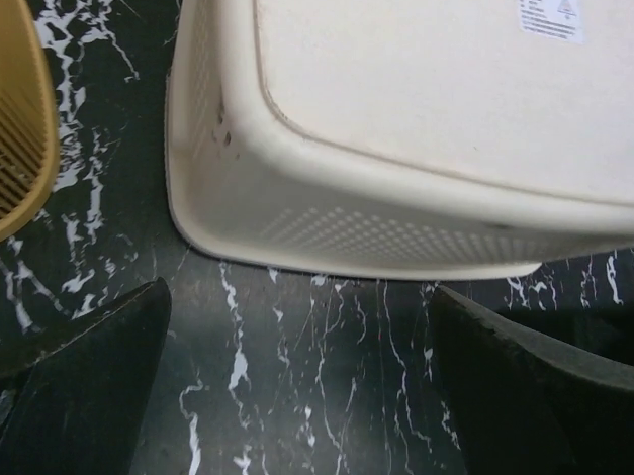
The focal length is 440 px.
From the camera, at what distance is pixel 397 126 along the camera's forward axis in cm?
19.5

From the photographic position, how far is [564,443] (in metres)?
0.07

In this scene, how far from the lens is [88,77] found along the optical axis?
0.34 metres

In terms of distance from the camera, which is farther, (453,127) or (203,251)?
(203,251)

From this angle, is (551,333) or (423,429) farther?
(423,429)

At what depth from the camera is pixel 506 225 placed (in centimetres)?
22.6

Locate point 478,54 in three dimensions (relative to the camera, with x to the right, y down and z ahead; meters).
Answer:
(0.080, -0.091, 0.219)

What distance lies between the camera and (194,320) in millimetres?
336

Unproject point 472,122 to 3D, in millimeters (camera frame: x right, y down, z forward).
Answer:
(74, -55, 211)

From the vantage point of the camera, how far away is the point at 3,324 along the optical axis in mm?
290

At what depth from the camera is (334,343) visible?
0.37 metres

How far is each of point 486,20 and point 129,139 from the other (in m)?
0.26

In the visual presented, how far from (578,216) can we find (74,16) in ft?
1.26

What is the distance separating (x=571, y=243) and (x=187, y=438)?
29.6cm

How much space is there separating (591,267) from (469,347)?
46.3 centimetres

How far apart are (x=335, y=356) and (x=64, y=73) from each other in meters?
0.31

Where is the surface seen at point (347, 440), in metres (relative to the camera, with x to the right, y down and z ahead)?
(0.025, 0.169, 0.364)

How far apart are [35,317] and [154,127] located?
16.7 cm

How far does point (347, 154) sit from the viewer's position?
18.4 centimetres

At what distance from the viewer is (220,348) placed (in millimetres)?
340

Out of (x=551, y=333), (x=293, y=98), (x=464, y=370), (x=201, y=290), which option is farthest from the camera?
(x=201, y=290)

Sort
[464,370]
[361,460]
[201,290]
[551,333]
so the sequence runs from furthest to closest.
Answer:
[361,460], [201,290], [551,333], [464,370]

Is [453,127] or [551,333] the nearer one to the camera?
[453,127]
